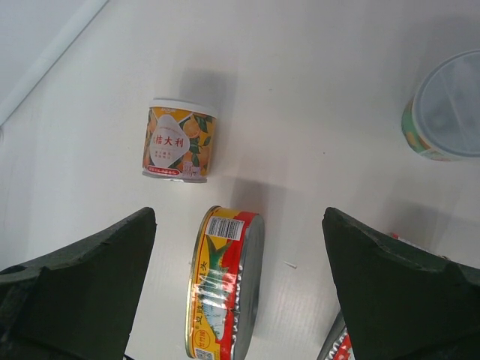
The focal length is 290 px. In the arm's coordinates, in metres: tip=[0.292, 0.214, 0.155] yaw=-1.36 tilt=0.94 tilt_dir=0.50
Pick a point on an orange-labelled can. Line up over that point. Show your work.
Orange-labelled can: pixel (178, 141)
Where the gripper would land: (293, 195)
Error right in the picture ≈ -0.093 m
Error up in the picture ≈ 0.051 m
Picture right, in the arm's axes = (cos(yaw), sin(yaw)) = (cos(-1.36), sin(-1.36)) = (0.209, -0.978)
Picture up, in the arm's axes = (-sin(yaw), cos(yaw)) = (0.978, 0.209)
Move = error right · picture right + error up · picture up = -0.093 · (0.209, -0.978) + 0.051 · (0.978, 0.209) = (0.030, 0.102) m
Goal = tip + move = (0.292, 0.214) + (0.030, 0.102) = (0.322, 0.316) m
Distance to move = √(0.030² + 0.102²) = 0.106 m
Lined up before the move (within 0.02 m)? 0.106 ≥ 0.02, so no
